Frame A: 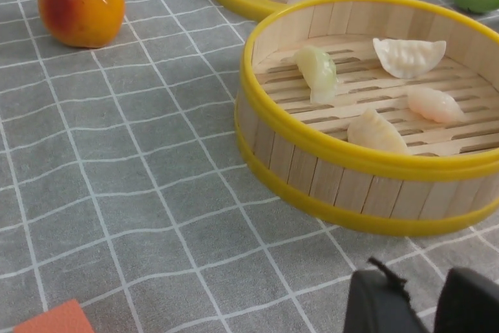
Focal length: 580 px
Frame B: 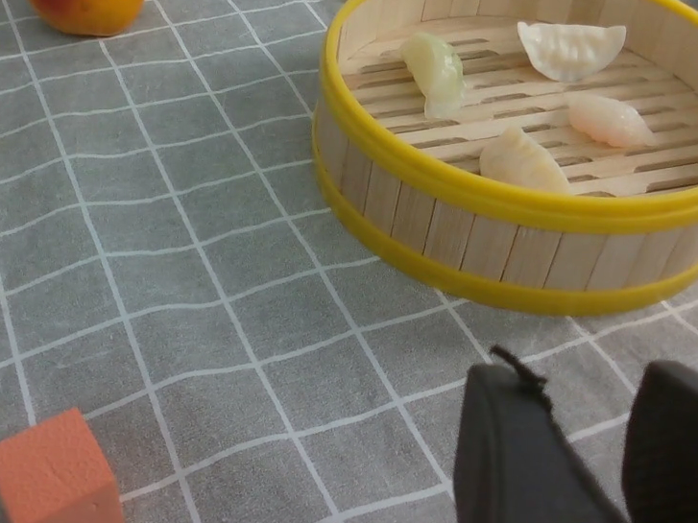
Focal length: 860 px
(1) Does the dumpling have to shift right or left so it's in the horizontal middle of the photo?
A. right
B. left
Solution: B
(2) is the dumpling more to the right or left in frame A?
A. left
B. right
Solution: B
